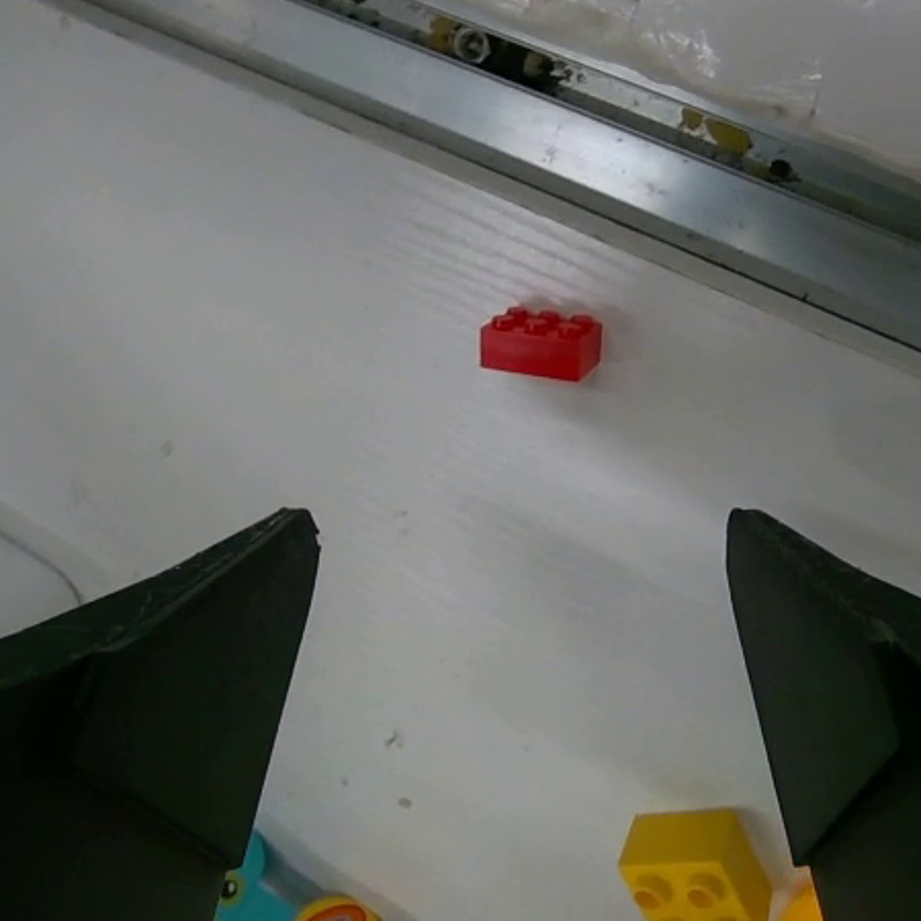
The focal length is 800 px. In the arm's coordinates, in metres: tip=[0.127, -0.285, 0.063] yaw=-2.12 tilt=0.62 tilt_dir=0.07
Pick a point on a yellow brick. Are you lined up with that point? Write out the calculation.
Yellow brick: at (688, 864)
Where the gripper would land if lowered vertically: (603, 433)
Offset right in the image ≈ 0.032 m
Offset up in the image ≈ -0.114 m
Image right, in the arm's axes = (cos(yaw), sin(yaw)) = (cos(-2.12), sin(-2.12)) = (-0.522, -0.853)
Image up, in the arm's axes = (-sin(yaw), cos(yaw)) = (0.853, -0.522)
Move = offset right × image right + offset up × image up = 0.032 × (-0.522, -0.853) + (-0.114) × (0.853, -0.522) = (-0.114, 0.032) m
New position = tip + move = (0.127, -0.285) + (-0.114, 0.032) = (0.013, -0.253) m
Distance to move = √((-0.114)² + 0.032²) = 0.118 m
Lined up (within 0.02 m)? 0.118 ≥ 0.02, so no
